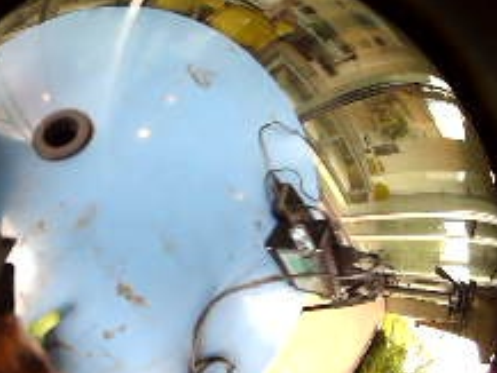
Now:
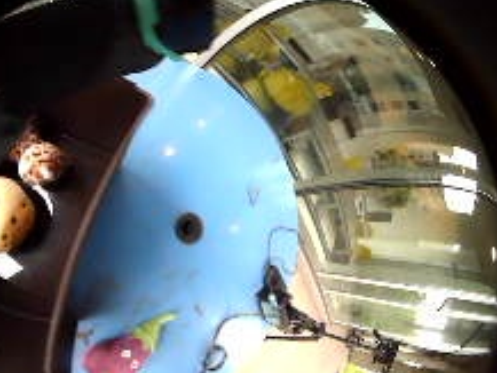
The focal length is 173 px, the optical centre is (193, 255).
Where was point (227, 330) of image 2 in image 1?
[221, 323]
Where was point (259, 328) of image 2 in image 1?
[288, 302]
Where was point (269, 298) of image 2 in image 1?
[293, 238]
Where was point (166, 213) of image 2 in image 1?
[21, 129]
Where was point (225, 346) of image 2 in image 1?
[225, 352]
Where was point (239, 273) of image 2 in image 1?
[213, 200]
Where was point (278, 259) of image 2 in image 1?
[289, 172]
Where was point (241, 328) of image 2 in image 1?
[250, 312]
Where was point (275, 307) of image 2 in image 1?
[311, 253]
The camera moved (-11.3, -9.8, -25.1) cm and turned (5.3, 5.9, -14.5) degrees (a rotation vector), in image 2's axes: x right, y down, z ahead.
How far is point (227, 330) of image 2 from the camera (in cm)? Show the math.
Match in image 1: (221, 323)
Lens distortion: too large to triangulate
Depth by eye ≈ 49.4 cm
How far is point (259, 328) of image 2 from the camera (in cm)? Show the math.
Match in image 1: (288, 302)
Lens distortion: too large to triangulate
Depth by eye ≈ 57.5 cm
